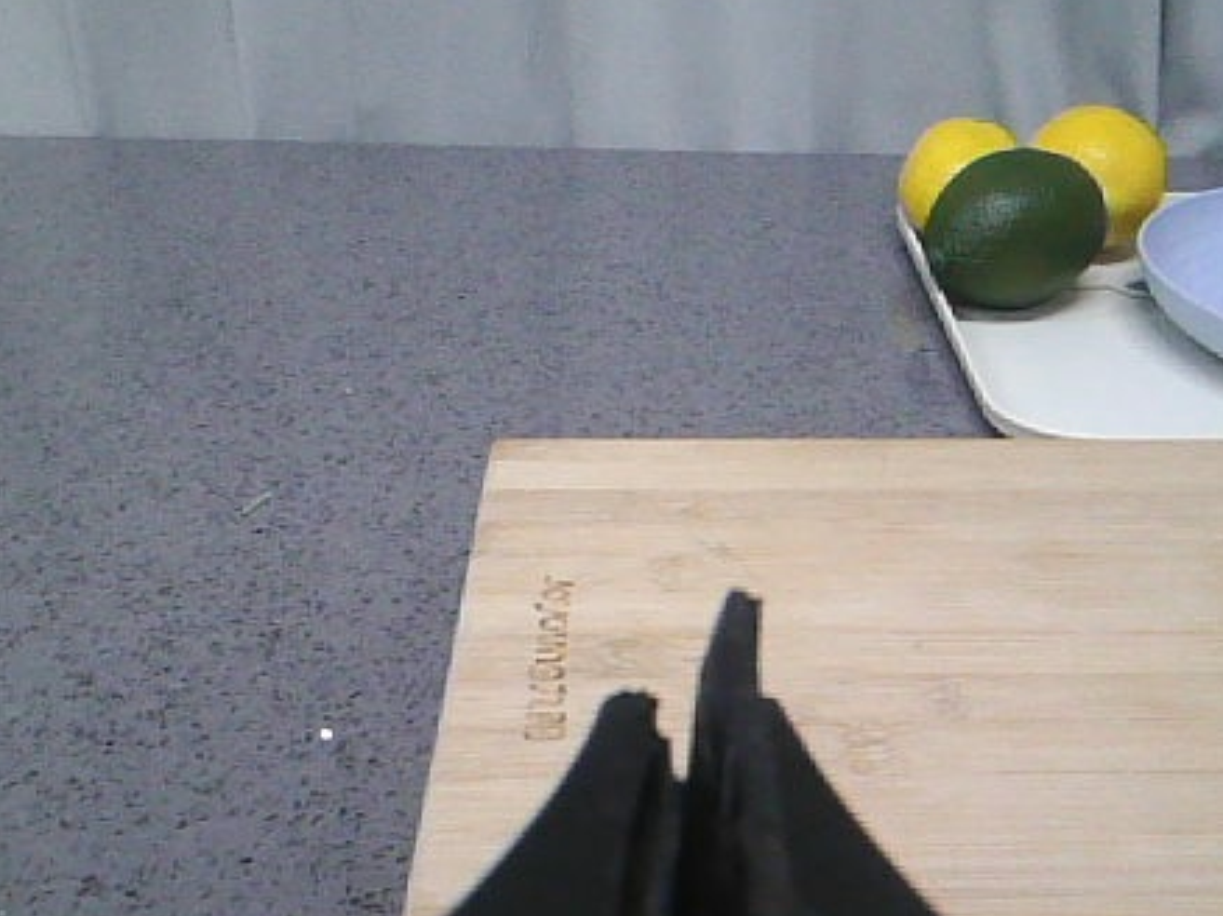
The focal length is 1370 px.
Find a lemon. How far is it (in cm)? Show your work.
Location: (942, 152)
Endpoints: (900, 197), (990, 121)
Apparent size = √((990 - 900)² + (197 - 121)²) = 118 px
Real size ≈ 5.6 cm
Depth = focal length · real size / apparent size = 1370 · 5.6 / 118 = 65.0 cm
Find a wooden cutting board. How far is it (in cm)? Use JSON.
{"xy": [1079, 668], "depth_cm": 36.3}
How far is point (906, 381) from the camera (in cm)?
54.6
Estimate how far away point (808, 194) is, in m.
0.74
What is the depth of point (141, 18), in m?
0.76
